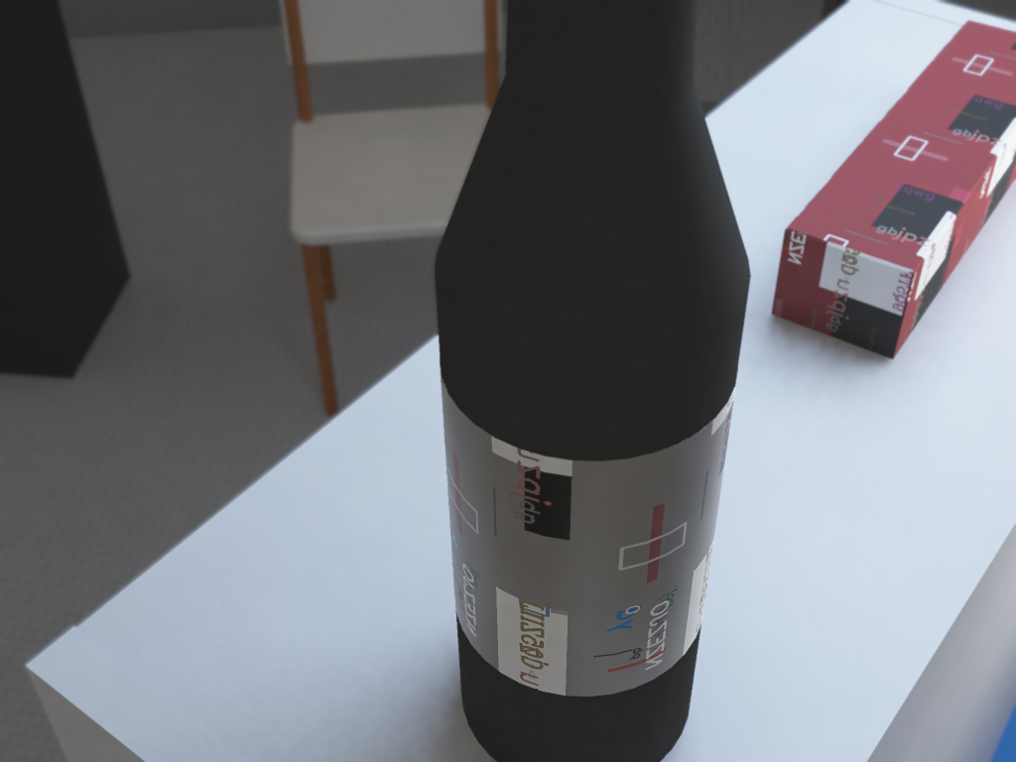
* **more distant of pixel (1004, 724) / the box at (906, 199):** pixel (1004, 724)
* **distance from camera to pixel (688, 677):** 30.9 cm
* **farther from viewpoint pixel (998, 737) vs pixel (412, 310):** pixel (412, 310)
